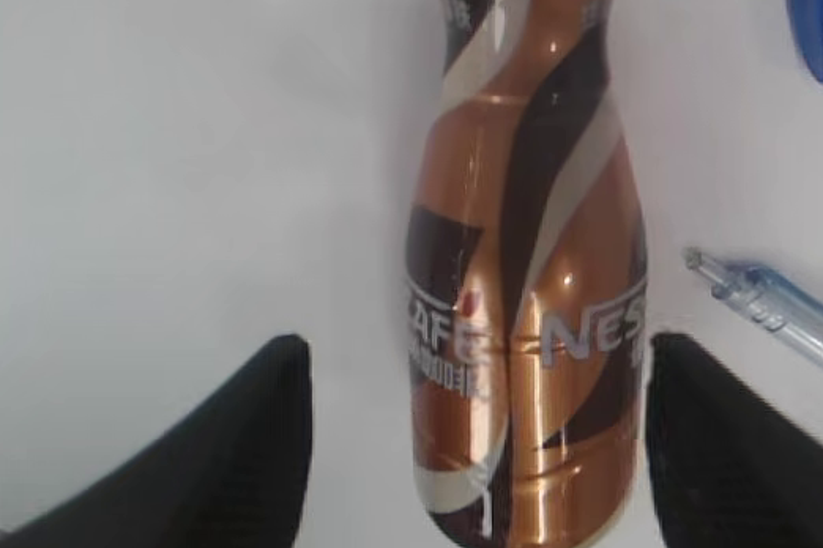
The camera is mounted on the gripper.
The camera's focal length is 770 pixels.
Operator: I'm trying to aim at the bottle — tell me the sideways and up/down shift.
Robot: Shift 0.9 centimeters right and 0.7 centimeters up.
